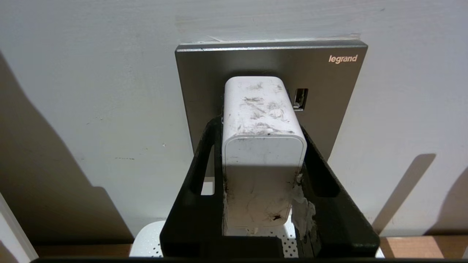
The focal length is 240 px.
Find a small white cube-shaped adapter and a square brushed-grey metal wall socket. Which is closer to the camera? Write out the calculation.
Small white cube-shaped adapter: pixel (264, 141), depth: about 9.0 cm
Square brushed-grey metal wall socket: pixel (316, 66), depth: about 11.5 cm
Comparison: 9.0 < 11.5
Closer to the camera: small white cube-shaped adapter
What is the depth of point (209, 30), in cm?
11.4
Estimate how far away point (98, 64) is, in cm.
12.6
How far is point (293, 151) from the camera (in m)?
0.092
